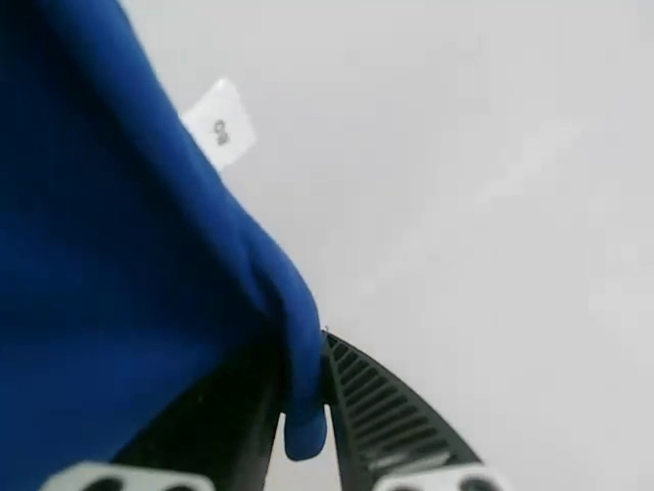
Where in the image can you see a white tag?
[221, 123]

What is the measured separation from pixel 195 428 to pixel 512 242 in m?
0.301

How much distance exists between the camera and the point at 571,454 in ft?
1.248

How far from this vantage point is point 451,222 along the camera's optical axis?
33.2cm

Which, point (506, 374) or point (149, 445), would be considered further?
point (506, 374)

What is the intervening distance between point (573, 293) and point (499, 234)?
0.257ft

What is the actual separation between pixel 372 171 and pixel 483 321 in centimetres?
14.2

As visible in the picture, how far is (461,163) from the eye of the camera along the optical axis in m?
0.325

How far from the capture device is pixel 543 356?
361 mm

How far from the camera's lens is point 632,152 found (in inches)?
13.49

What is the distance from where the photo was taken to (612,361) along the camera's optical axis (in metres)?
0.370

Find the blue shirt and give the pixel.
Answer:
[111, 297]

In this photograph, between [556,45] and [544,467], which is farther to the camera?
[544,467]

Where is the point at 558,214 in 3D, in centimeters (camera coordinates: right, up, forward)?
(16.4, 2.3, 34.3)

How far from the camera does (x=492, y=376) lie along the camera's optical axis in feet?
1.173

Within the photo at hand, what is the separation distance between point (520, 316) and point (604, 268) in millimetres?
75

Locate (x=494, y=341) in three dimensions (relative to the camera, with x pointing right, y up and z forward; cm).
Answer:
(12.0, -7.3, 35.2)

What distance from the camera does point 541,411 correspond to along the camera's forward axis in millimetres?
369
